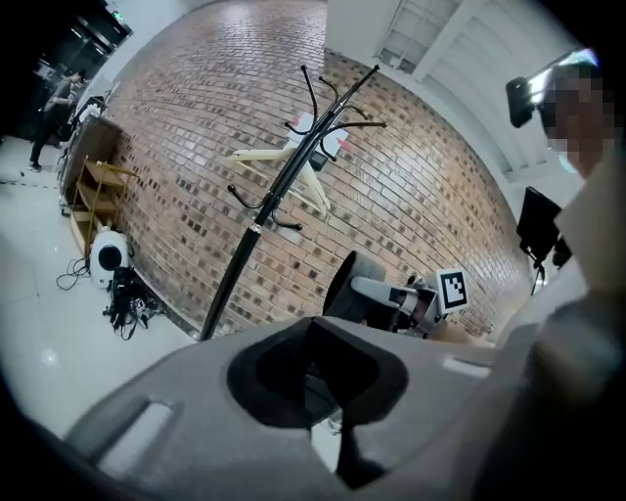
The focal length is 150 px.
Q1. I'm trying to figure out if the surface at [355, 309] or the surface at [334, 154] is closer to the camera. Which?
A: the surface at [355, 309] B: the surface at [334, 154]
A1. A

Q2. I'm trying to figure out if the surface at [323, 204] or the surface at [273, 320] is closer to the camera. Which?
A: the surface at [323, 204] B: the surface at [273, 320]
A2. A

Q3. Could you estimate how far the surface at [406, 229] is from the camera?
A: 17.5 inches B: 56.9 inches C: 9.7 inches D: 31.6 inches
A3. D

